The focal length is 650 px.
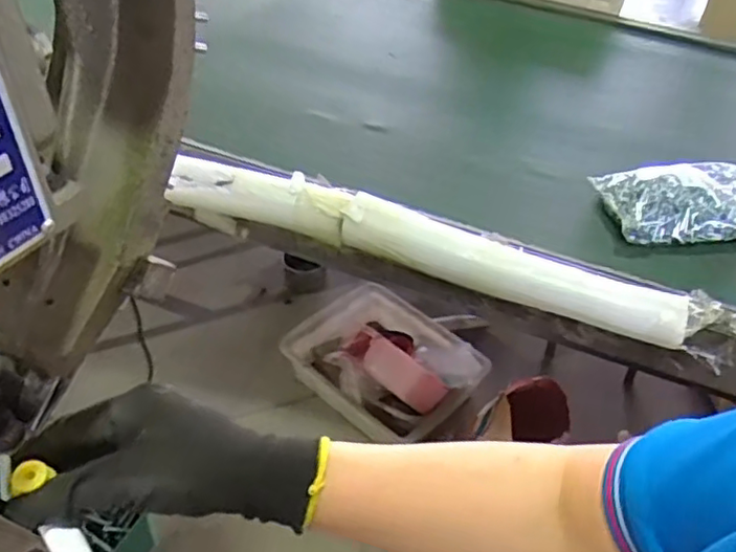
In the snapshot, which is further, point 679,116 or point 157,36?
point 679,116

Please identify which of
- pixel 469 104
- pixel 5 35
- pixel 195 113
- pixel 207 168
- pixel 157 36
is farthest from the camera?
pixel 469 104

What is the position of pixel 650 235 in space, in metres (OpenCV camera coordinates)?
(0.438, -0.063, 0.955)

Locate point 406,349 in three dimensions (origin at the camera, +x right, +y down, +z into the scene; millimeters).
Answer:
(116, 209, 1861)

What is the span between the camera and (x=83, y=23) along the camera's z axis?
0.955ft

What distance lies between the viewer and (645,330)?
825 mm

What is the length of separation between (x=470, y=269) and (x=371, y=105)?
1.546 feet

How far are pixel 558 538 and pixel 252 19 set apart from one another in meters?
1.563

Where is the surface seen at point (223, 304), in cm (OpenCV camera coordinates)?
(-45.2, 8.8, 214.3)

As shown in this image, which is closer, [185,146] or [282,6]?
[185,146]

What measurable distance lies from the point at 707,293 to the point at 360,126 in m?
0.659

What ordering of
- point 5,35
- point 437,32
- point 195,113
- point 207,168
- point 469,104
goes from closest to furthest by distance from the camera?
point 5,35
point 207,168
point 195,113
point 469,104
point 437,32

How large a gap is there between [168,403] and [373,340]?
1.390 m

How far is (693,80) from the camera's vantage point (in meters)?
1.383

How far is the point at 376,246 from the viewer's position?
0.946 m

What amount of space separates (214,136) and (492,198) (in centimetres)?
50.6

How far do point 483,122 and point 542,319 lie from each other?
1.697 ft

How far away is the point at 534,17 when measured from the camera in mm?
1867

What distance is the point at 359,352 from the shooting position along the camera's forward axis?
1781 millimetres

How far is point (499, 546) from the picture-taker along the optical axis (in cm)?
34.8

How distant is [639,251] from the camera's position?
945 millimetres

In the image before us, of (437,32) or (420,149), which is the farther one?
(437,32)

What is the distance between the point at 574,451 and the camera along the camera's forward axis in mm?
373
